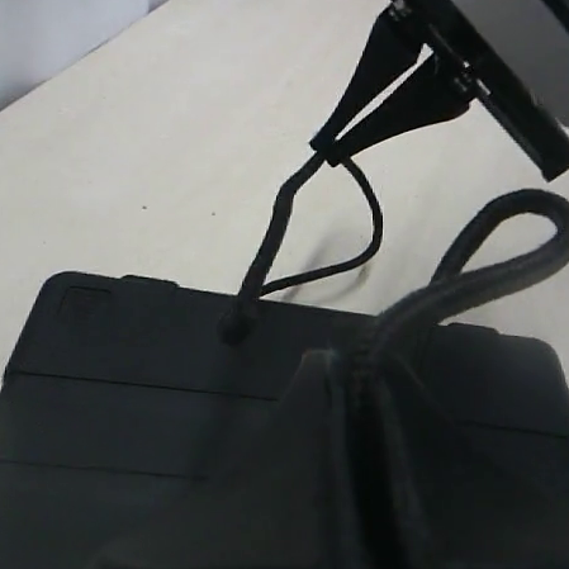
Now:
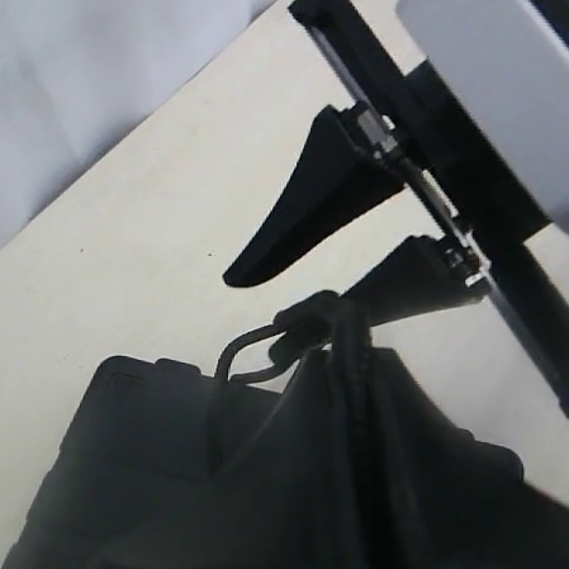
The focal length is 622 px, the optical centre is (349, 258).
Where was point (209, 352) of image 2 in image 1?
hidden
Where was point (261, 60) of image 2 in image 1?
[168, 41]
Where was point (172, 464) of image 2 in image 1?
[165, 378]
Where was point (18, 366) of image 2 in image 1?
out of view
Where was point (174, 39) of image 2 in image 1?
[77, 1]
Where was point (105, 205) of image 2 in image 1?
[3, 161]
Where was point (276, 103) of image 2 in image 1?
[193, 77]
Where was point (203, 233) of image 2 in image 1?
[131, 187]
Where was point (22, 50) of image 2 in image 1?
out of view
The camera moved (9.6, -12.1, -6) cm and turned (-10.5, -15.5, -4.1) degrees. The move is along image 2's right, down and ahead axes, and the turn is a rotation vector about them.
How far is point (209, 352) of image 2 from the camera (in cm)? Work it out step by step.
Same point in image 1: hidden, so can't triangulate
Estimated depth ≈ 46.2 cm
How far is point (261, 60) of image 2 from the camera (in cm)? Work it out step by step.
Same point in image 1: (168, 41)
Lens distortion: small
Corrected for the turn = (168, 41) rotated by (10.5, 15.5, 4.1) degrees = (354, -93)
Parallax in y = -93 − 60 = -153 px
Pixels from centre = -93 − 258 = -351 px
Depth = (focal length × move down − pixels from centre × move ahead) / parallax = (622 × (-12.1) − (-351) × (-6)) / (-153) = (-7526.2 − 2106) / (-153) = -9632.2 / (-153) = 63.0 cm
